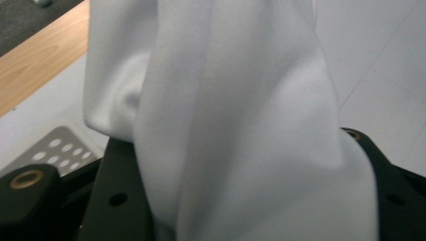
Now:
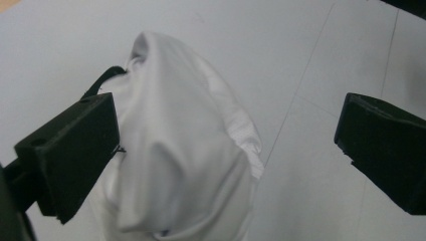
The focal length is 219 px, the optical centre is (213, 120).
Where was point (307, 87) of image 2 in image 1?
[382, 61]
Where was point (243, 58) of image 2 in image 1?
[331, 33]
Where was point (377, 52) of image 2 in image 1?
out of view
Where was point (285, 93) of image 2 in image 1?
[362, 64]
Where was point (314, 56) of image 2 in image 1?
[394, 37]
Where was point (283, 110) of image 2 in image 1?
[358, 76]
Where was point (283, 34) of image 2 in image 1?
[369, 16]
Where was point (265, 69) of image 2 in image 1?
[348, 43]
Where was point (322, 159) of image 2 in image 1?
[382, 114]
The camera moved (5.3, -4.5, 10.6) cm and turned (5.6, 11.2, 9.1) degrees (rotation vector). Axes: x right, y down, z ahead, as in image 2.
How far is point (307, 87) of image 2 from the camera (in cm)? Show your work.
In image 1: (382, 61)
Lens distortion: small
With the camera's turn undone = (382, 61) rotated by (-5.6, -11.2, -9.1) degrees = (311, 69)
Disparity in y = 69 - 87 = -18 px
Pixels from centre = 69 - 120 = -51 px
Depth = (focal length × move down - pixels from centre × move ahead) / disparity = (219 × (-4.5) - (-51) × 10.6) / (-18) = (-985.5 - (-540.6)) / (-18) = -444.9 / (-18) = 24.7 cm
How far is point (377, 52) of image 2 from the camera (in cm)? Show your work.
In image 1: out of view, so can't triangulate
Depth ≈ 28.7 cm
